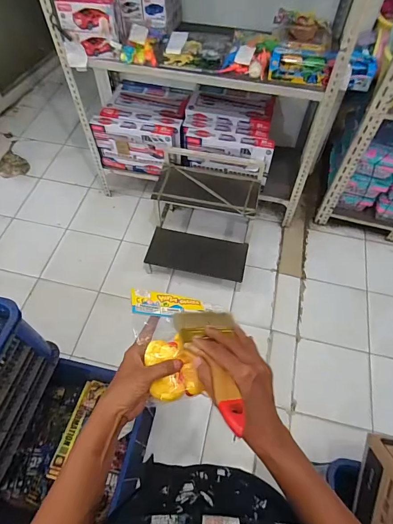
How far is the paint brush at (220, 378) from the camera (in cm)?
38.5
